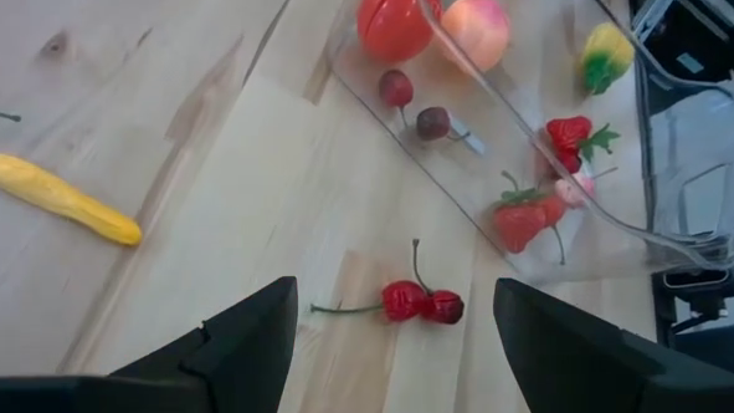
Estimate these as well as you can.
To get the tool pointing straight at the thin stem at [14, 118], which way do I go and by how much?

Left: 0.16 m, then up: 0.04 m.

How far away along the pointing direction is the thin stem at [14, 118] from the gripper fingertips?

0.09 m.

